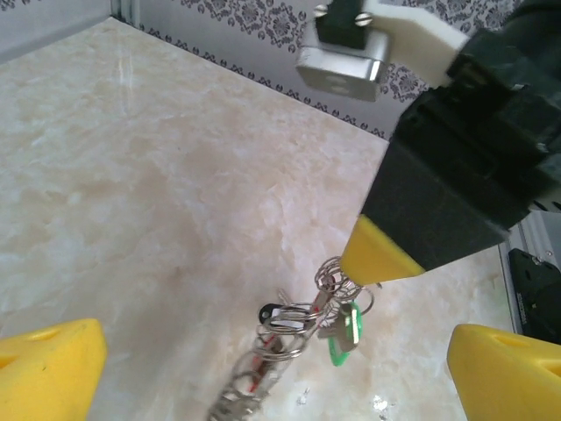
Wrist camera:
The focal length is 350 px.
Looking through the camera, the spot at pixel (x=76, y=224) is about 32.4 centimetres away.
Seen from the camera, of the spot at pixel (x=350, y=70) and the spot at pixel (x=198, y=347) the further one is the spot at pixel (x=198, y=347).
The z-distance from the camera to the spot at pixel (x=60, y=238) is 31.1 centimetres.
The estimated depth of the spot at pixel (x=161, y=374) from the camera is 26.3 centimetres.
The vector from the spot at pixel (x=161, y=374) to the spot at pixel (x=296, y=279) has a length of 15.2 centimetres.
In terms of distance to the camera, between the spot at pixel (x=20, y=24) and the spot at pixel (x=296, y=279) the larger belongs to the spot at pixel (x=20, y=24).
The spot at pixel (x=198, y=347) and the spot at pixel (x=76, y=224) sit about 16.5 centimetres from each other.
